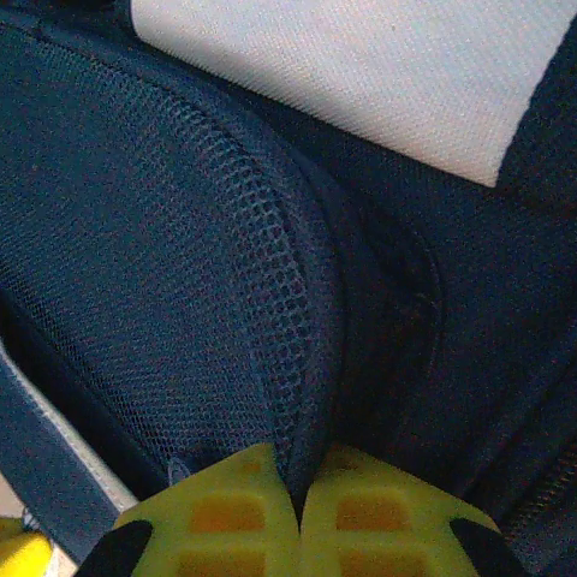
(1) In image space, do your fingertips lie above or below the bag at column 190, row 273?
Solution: Below.
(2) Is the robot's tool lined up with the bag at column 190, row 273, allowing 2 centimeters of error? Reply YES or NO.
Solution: NO.
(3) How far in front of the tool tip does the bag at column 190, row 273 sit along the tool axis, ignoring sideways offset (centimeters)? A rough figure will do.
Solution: 2 centimeters.
